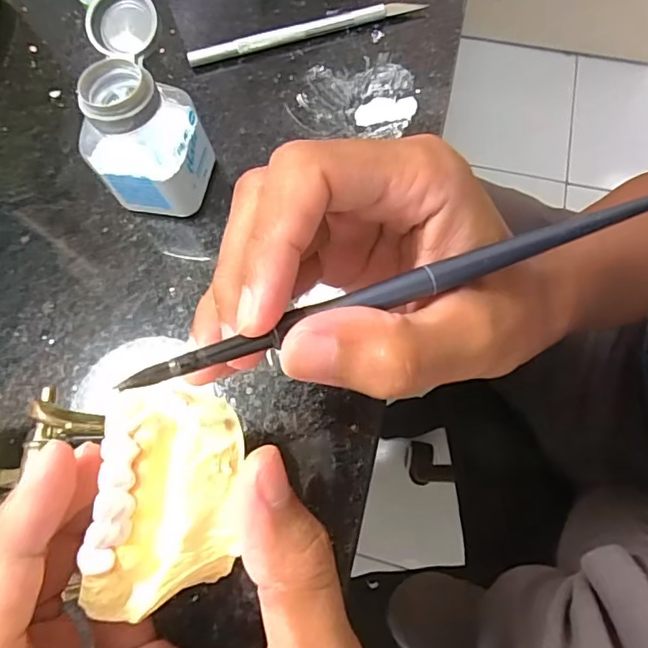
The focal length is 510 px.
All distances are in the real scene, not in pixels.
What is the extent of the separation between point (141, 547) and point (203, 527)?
0.015 meters

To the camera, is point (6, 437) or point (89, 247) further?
point (89, 247)

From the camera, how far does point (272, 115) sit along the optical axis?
0.858 ft

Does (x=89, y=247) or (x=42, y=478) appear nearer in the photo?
(x=42, y=478)

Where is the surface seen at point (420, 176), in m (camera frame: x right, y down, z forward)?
(0.027, -0.042, 0.137)

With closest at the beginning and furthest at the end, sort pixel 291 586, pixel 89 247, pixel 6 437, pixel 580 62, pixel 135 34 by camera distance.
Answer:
pixel 291 586 → pixel 135 34 → pixel 6 437 → pixel 89 247 → pixel 580 62

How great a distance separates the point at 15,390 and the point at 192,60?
0.615 feet

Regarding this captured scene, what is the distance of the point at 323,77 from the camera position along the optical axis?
26.6cm

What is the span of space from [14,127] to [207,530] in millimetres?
247

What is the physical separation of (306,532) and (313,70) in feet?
0.768

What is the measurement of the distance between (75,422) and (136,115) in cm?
11.5

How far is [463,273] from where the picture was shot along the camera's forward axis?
0.144 metres

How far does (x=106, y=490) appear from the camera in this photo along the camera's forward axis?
129 mm

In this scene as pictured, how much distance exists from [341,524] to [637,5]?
1.320 meters

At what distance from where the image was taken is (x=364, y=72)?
0.868 ft

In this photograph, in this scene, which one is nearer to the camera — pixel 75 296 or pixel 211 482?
pixel 211 482

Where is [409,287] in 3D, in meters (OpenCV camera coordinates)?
(0.024, -0.011, 0.141)

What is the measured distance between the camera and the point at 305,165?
0.123m

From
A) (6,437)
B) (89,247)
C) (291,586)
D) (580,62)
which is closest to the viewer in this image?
(291,586)

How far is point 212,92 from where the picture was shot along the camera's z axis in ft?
0.879

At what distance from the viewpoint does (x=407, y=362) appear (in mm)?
125

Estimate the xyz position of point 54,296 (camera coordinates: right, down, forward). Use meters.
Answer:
(-0.123, -0.015, 0.239)

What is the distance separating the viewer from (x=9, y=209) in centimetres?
25.3
